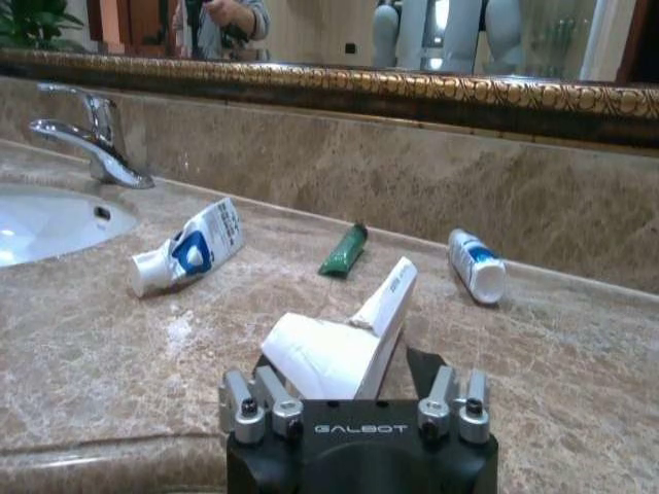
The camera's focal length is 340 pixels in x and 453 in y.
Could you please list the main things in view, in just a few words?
Sink, faucet, white-and-blue tubes, green tube, white cardboard, mirror, gripper.
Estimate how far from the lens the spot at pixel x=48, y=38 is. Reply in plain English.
105 cm, roughly.
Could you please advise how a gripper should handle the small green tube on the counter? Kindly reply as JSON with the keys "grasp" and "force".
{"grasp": "close the fingers across its narrow width, near the middle", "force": "gentle, so the contents are not squeezed out"}
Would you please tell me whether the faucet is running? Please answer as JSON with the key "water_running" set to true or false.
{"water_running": false}
